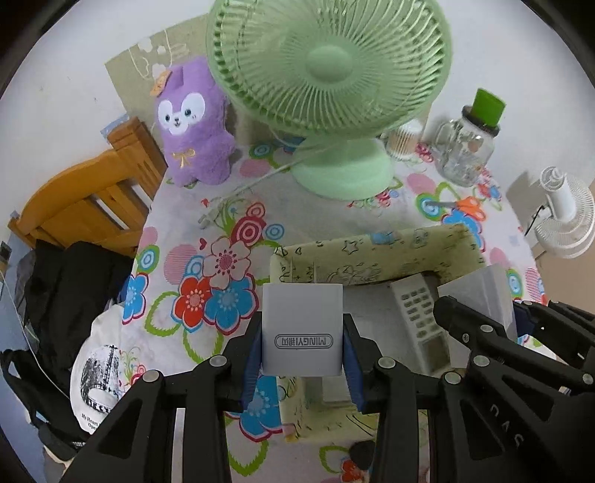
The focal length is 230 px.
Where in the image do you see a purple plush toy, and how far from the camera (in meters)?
(193, 123), 0.267 meters

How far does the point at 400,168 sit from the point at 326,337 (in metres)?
0.362

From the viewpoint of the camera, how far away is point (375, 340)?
0.742 feet

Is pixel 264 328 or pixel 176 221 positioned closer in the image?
pixel 264 328

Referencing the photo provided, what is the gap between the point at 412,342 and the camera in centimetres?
20.4

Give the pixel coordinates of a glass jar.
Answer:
(469, 152)

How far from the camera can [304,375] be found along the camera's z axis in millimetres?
95

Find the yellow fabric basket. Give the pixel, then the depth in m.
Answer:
(372,256), 0.194 m

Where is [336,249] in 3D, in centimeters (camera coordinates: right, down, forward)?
(3.0, -0.8, 18.3)

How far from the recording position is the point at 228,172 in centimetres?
36.1

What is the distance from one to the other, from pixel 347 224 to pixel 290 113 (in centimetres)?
17.0

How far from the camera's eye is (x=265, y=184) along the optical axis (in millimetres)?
350

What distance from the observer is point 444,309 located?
11.2cm

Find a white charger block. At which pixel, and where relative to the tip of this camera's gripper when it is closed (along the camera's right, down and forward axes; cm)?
[302, 327], offset (0.1, -0.4, -2.9)

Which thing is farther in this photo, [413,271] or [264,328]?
[413,271]

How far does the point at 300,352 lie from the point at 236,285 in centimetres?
19.4

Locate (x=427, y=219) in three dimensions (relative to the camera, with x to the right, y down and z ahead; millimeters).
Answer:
(193, -60, 302)

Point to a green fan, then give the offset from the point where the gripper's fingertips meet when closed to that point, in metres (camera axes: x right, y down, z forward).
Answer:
(335,86), offset (0.028, -0.172, 0.010)

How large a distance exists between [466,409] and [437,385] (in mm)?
17

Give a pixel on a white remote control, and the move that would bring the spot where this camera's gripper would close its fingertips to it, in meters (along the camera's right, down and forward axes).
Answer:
(418, 320), offset (0.125, 0.029, 0.080)

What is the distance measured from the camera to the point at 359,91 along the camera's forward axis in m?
0.144

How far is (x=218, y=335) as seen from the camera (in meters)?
0.248

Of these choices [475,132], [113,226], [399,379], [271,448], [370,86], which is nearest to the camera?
[399,379]
